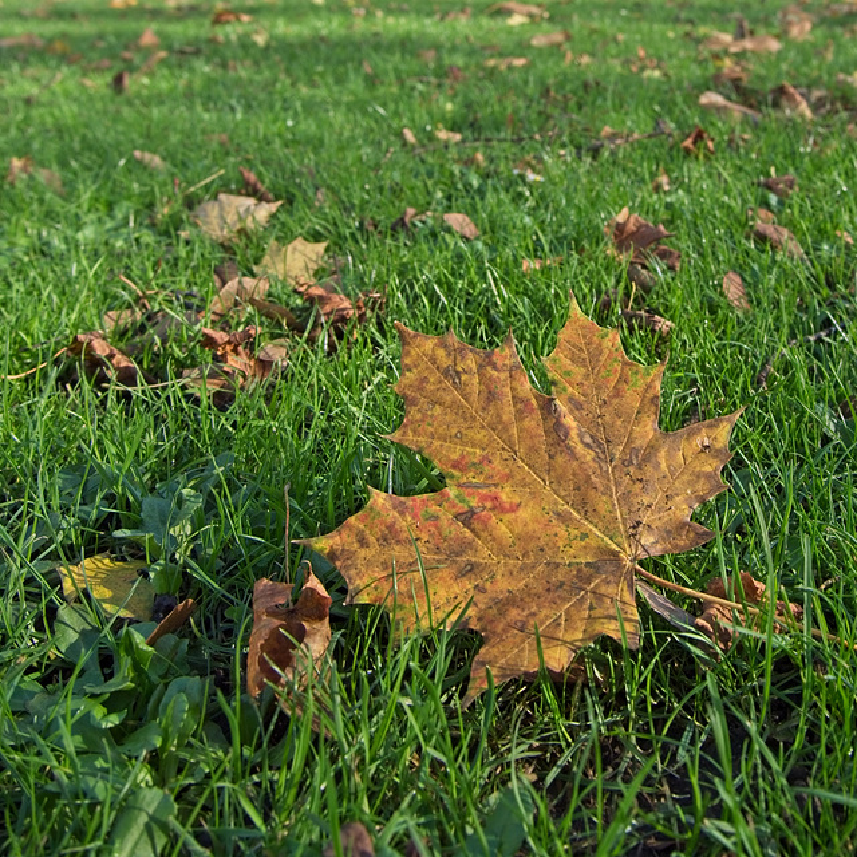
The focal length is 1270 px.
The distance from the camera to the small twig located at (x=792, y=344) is 68.9 cm.
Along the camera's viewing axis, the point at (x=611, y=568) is 50.9 cm out.
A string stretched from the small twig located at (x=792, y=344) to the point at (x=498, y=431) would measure 23.6 cm.
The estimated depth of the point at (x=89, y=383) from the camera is 70.2 cm.
